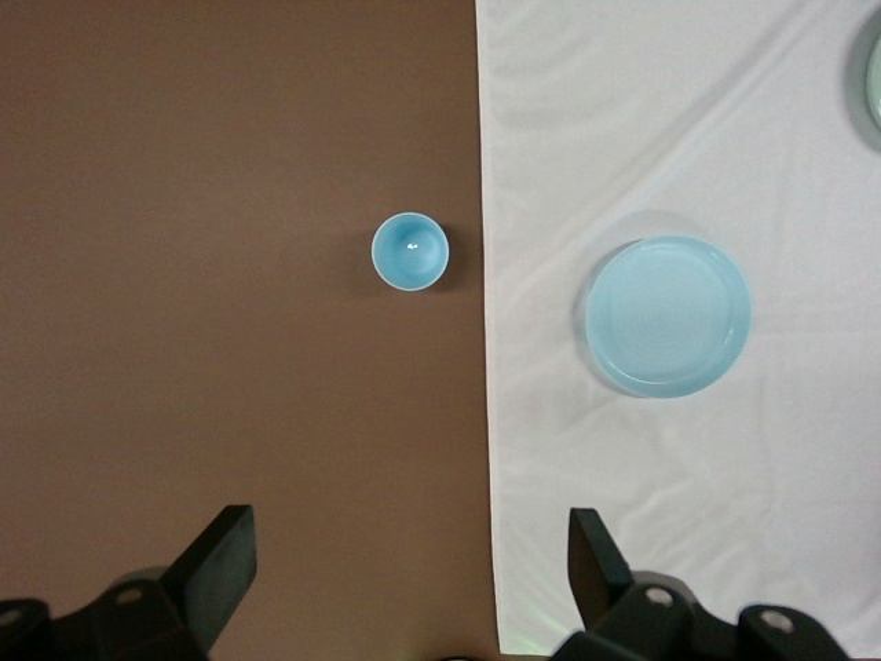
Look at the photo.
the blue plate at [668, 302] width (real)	7 in
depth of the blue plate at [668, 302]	24 in
